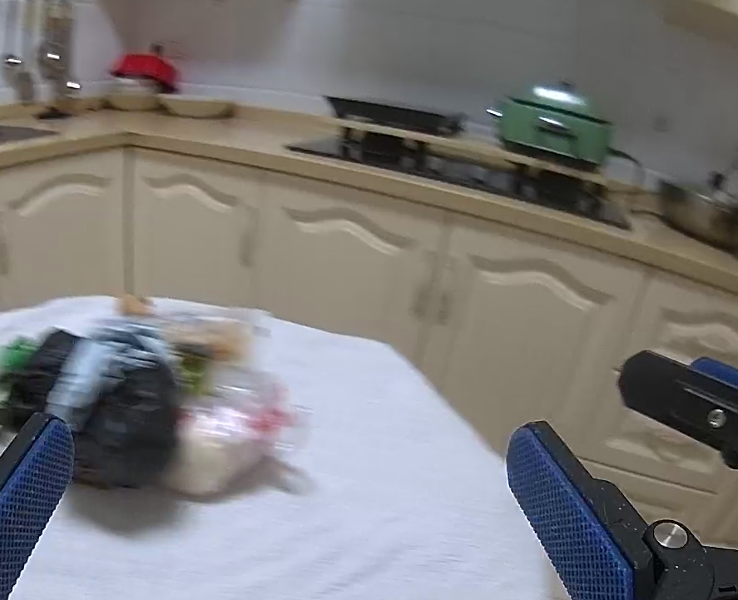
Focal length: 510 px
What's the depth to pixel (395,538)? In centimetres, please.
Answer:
24.2 centimetres
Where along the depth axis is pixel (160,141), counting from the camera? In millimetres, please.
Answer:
1135 millimetres
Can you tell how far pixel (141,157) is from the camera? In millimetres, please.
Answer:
1249 millimetres
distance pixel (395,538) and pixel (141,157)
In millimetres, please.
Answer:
1274 millimetres
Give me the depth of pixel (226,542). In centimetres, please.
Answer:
22.3 centimetres
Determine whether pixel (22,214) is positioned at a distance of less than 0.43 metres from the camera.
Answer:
no
